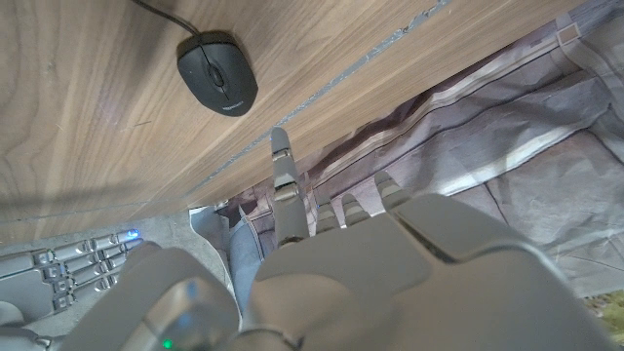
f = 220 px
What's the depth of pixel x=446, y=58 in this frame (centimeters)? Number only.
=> 36.0
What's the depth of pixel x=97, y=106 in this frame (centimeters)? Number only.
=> 21.0
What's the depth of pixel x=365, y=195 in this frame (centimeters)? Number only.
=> 54.4
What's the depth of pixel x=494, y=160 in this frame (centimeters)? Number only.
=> 42.0
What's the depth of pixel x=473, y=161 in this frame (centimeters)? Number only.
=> 43.5
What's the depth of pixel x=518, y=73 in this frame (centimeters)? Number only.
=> 40.2
